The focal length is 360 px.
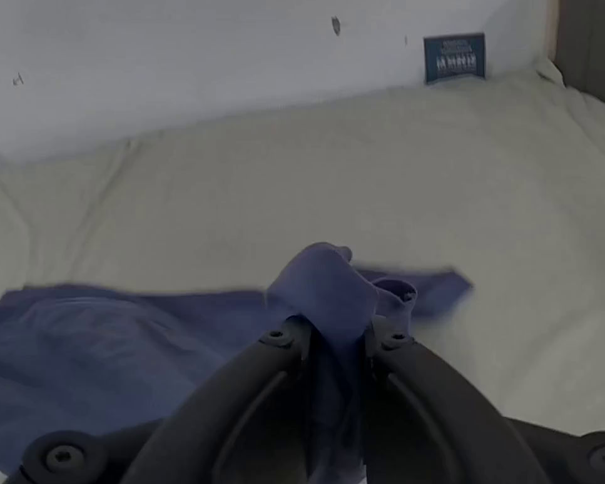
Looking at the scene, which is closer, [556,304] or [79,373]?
[556,304]

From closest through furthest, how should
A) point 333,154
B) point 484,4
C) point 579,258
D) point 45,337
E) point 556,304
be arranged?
point 556,304 < point 579,258 < point 45,337 < point 333,154 < point 484,4

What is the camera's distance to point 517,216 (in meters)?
0.405

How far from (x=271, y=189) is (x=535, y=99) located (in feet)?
1.956

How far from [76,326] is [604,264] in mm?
633

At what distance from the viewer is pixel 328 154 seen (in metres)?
0.618

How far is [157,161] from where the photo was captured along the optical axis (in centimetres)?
71.7

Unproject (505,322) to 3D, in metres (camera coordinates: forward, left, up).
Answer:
(0.315, -0.199, -0.089)

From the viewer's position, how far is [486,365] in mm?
294

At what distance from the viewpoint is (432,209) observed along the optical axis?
0.454 m

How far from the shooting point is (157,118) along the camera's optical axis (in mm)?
900

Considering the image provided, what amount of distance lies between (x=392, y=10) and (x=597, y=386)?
84.7 centimetres

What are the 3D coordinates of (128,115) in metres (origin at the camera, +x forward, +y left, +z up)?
(0.892, 0.502, 0.333)

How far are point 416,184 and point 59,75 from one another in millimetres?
998

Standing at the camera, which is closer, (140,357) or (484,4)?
(140,357)

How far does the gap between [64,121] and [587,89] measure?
4.659 feet

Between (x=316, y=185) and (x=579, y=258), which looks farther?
(x=316, y=185)

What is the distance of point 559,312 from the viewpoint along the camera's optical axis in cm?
30.1

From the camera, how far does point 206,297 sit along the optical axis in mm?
411

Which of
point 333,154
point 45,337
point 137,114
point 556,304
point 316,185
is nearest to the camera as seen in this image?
point 556,304

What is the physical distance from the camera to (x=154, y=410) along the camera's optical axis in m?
0.307

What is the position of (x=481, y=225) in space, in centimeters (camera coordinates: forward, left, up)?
(41.3, -22.5, 1.4)

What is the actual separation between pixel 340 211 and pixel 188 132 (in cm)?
50.7
